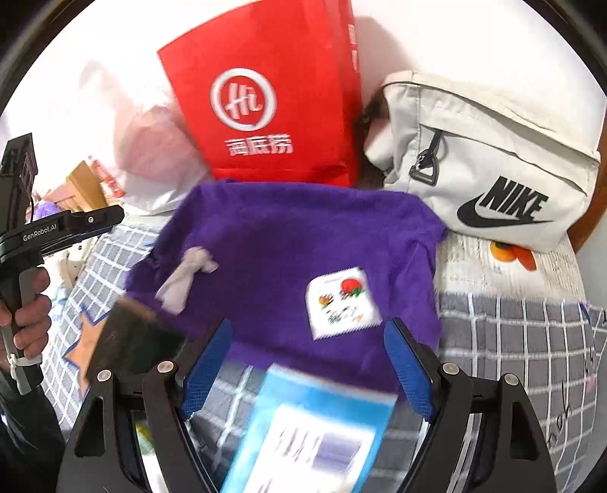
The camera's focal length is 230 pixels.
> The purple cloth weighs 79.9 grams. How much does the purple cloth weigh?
79.9 grams
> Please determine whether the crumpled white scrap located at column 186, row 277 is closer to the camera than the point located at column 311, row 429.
nope
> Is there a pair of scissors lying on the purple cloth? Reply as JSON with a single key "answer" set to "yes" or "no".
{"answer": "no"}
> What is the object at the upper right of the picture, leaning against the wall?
A pale Nike bag
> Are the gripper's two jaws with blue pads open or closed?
The two jaws are open, with a wide gap between them.
